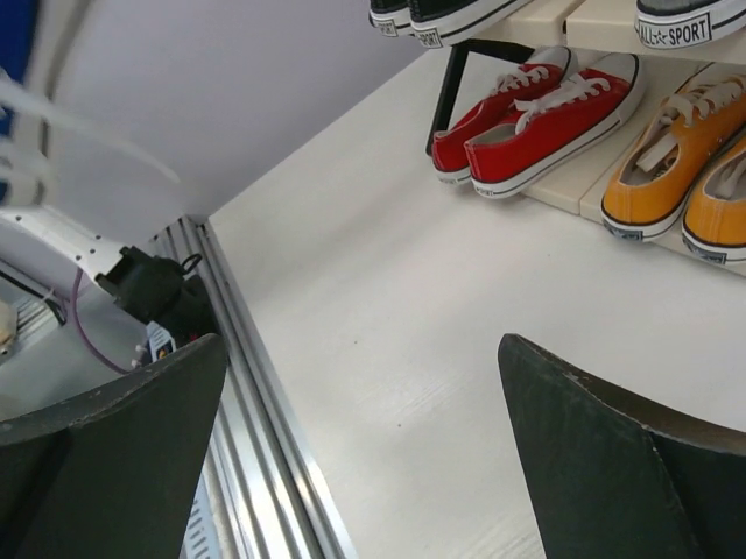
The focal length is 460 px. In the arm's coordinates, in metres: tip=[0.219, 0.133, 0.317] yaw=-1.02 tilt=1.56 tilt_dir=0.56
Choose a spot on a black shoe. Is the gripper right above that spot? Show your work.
Black shoe: pixel (669, 23)
Going straight down, the gripper lands at: (511, 527)
Gap right in the picture ≈ 0.172 m
Gap up in the picture ≈ 0.203 m
Picture right, in the arm's axes = (cos(yaw), sin(yaw)) = (cos(-1.02), sin(-1.02)) = (0.523, -0.852)
Picture up, in the arm's axes = (-sin(yaw), cos(yaw)) = (0.852, 0.523)
Move = gap right × picture right + gap up × picture up = 0.172 × (0.523, -0.852) + 0.203 × (0.852, 0.523) = (0.263, -0.040) m
Goal = tip + move = (0.219, 0.133) + (0.263, -0.040) = (0.482, 0.093) m
Distance to move = √(0.263² + (-0.040)²) = 0.266 m
Lined up (within 0.02 m)? 0.266 ≥ 0.02, so no
